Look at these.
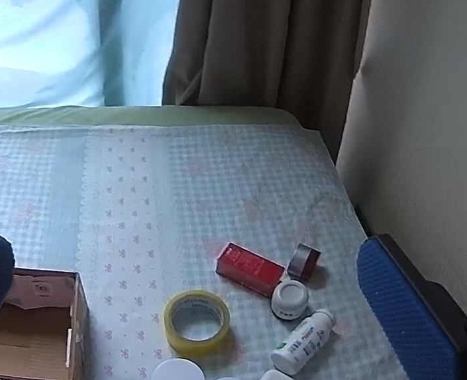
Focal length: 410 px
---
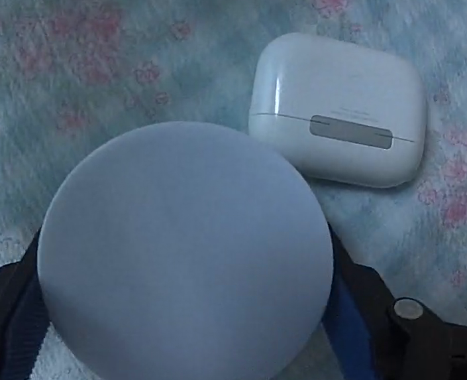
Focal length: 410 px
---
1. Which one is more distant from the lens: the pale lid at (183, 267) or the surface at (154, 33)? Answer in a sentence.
The farther one is the surface at (154, 33).
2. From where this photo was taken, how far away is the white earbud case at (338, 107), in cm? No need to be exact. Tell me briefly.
11 cm from the camera.
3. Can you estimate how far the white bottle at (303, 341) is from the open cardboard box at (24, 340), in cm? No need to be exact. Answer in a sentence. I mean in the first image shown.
My estimate is 38 cm.
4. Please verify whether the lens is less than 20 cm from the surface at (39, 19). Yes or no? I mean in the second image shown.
Yes
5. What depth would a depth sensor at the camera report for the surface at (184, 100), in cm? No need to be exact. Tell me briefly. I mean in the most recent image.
Estimated at 12 cm.
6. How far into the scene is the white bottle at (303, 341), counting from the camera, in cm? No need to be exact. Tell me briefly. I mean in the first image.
Looks like 52 cm.
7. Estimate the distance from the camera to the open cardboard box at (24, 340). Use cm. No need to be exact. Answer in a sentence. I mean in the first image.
I'd say 50 cm.
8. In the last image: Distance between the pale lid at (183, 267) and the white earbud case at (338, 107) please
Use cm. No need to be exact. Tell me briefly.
Estimated: 6 cm.
